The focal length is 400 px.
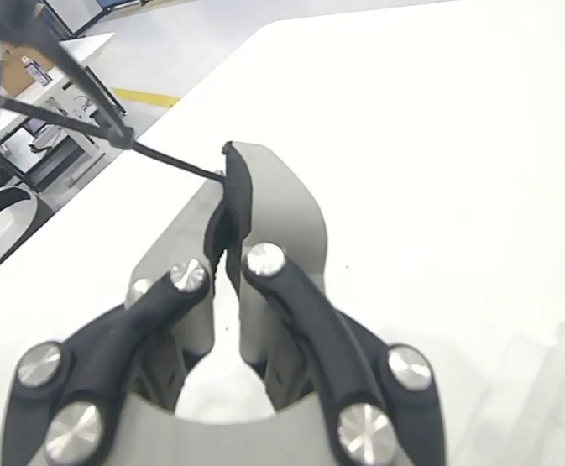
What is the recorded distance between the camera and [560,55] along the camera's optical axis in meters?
0.283

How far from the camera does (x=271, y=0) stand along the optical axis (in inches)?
88.29

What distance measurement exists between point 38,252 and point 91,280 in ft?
0.435

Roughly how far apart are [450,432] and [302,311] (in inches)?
6.04

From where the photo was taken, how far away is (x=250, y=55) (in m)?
0.503

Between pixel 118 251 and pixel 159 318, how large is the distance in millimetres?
324

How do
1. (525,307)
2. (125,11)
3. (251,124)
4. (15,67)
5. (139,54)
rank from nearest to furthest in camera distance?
1. (525,307)
2. (251,124)
3. (15,67)
4. (139,54)
5. (125,11)

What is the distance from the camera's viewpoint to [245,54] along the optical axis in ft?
1.686

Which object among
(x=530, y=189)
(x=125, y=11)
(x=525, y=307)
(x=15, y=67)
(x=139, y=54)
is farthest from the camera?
(x=125, y=11)

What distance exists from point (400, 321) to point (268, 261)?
0.536 feet

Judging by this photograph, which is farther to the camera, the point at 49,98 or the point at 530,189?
the point at 49,98

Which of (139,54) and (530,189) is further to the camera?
(139,54)

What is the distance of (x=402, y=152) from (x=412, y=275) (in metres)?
0.103

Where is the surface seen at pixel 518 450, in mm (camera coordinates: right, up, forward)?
(95, -86, 184)

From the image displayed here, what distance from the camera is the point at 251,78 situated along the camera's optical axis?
46.2 cm

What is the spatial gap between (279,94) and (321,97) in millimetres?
59

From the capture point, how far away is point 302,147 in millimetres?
347

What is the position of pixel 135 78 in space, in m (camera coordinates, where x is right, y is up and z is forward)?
(-1.029, 1.106, 2.447)

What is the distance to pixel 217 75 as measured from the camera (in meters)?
0.513

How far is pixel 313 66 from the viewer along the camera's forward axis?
41.5cm

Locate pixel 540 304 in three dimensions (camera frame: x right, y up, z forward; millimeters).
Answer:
(123, -31, 208)

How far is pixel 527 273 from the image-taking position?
21.7cm

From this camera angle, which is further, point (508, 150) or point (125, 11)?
point (125, 11)
